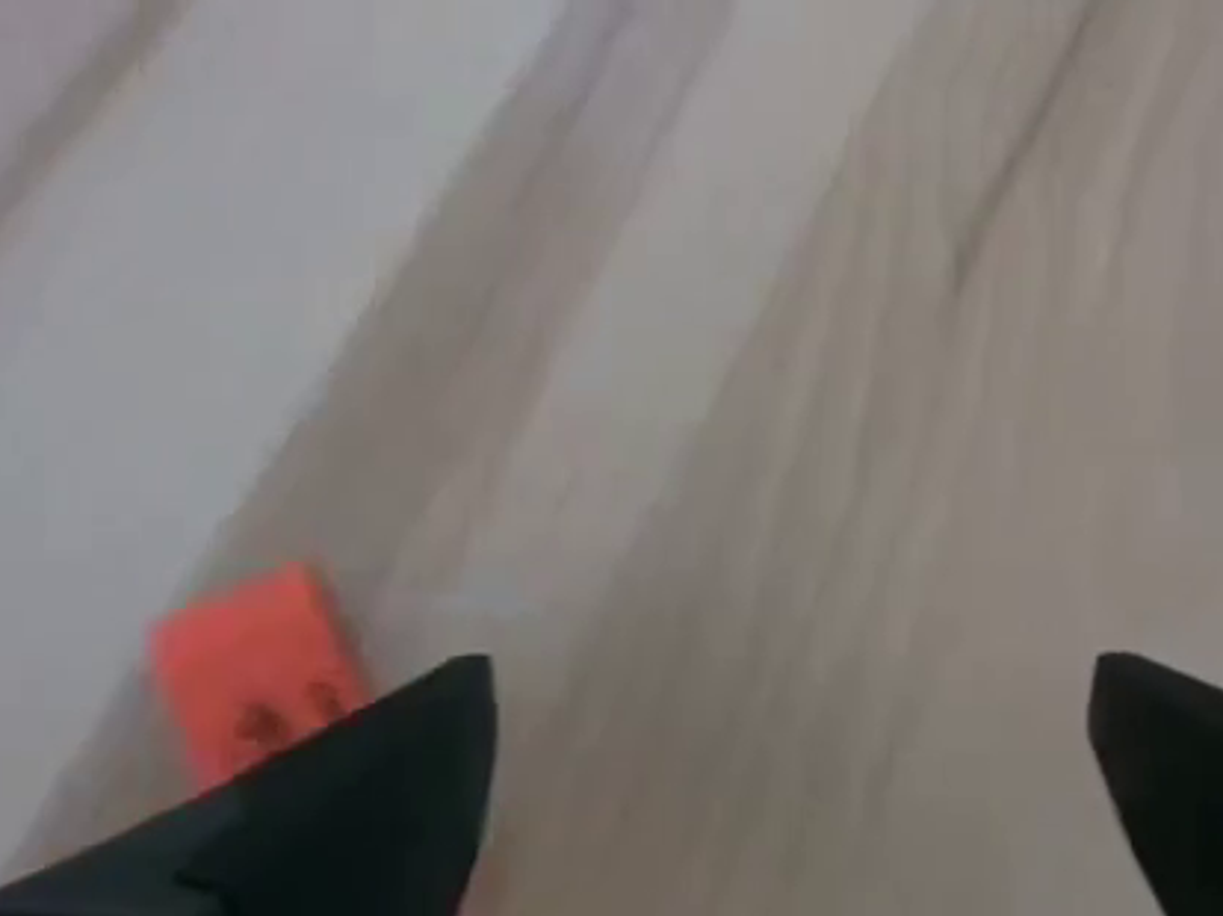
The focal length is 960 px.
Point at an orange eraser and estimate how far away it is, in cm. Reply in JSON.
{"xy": [255, 669], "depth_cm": 11.6}
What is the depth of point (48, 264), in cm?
12.0
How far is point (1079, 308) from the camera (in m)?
0.158
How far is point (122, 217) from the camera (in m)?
0.123
